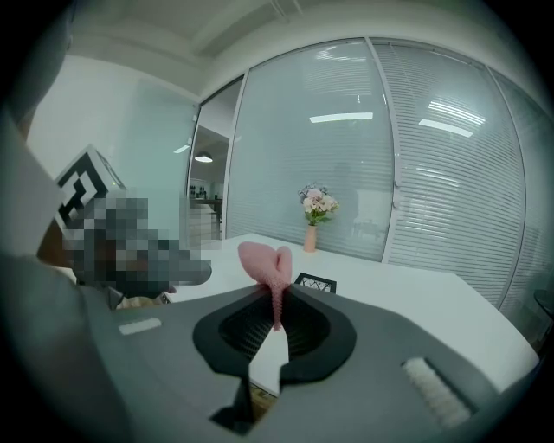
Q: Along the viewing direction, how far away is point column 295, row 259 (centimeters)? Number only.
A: 51.5
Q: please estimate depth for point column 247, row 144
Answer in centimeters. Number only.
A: 88.0
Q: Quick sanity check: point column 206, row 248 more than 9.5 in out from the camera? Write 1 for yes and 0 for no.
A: 1
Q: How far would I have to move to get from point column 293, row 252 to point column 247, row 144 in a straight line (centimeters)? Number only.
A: 82.6
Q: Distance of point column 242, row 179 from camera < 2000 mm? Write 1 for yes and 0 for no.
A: 1
